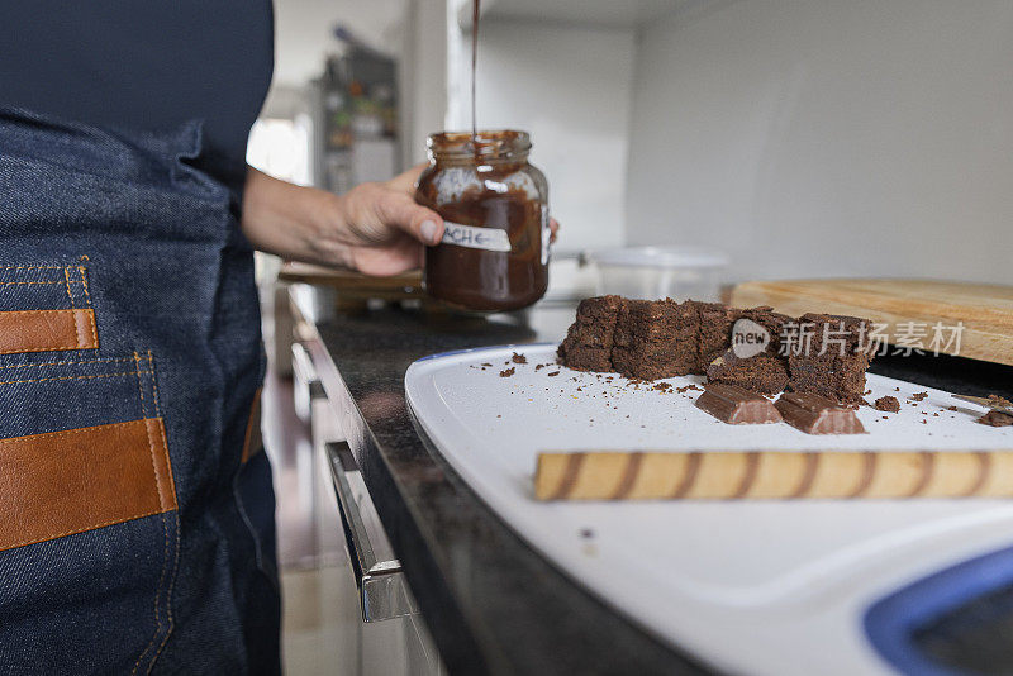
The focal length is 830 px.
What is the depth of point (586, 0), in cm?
88.1
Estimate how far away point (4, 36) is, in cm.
52.0
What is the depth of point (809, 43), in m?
0.709
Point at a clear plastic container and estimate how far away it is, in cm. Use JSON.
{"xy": [660, 272], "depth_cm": 74.4}
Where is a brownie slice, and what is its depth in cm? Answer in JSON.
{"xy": [830, 357], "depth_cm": 44.9}
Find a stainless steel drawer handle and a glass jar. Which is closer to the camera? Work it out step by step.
Stainless steel drawer handle: at (367, 542), depth ~ 42.3 cm
Glass jar: at (486, 222), depth ~ 55.4 cm
Depths: 42.3 < 55.4
Closer: stainless steel drawer handle
